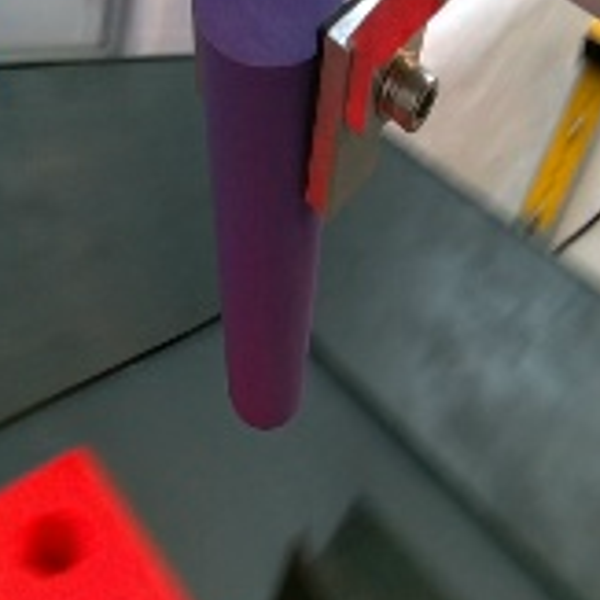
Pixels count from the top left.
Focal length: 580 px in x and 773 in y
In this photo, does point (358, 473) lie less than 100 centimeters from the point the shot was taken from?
yes
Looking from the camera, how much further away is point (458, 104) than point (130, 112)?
16.5 centimeters behind.
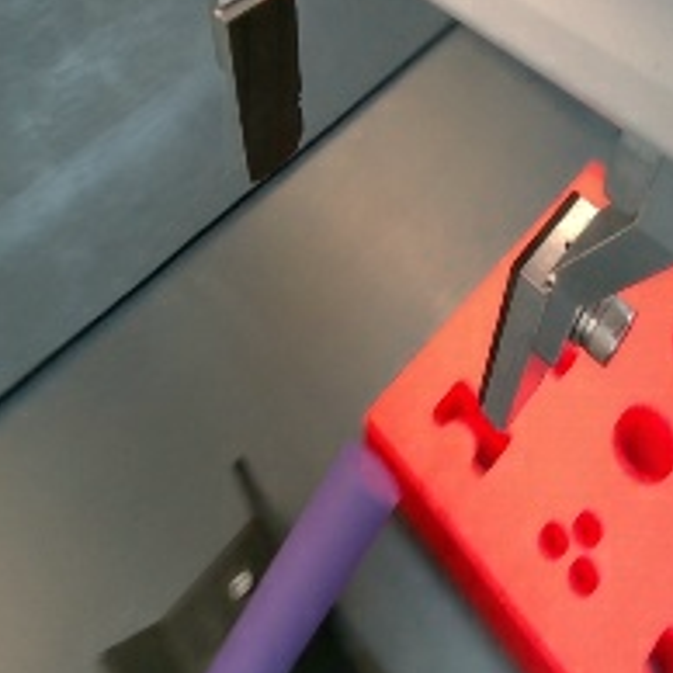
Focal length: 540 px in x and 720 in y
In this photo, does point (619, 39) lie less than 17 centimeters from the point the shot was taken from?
yes
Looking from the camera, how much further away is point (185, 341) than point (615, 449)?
9.2 centimeters behind.
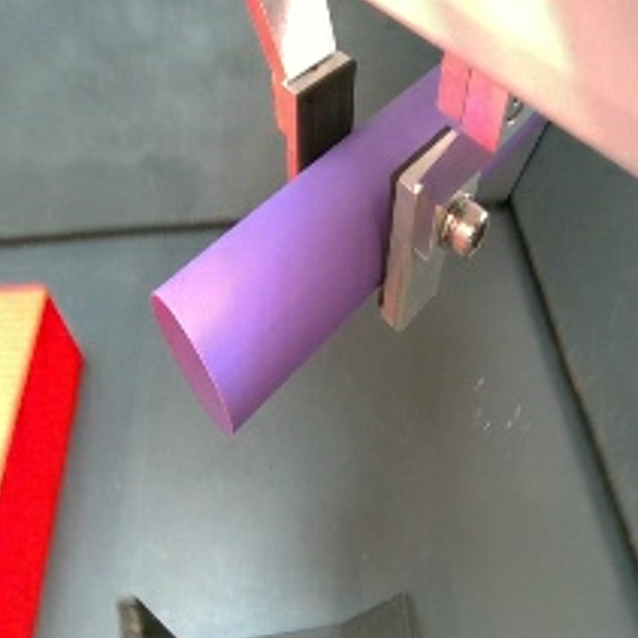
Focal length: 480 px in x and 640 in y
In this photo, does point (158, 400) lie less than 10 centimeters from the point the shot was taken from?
no
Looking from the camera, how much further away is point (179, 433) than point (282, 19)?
13.3 centimeters behind.
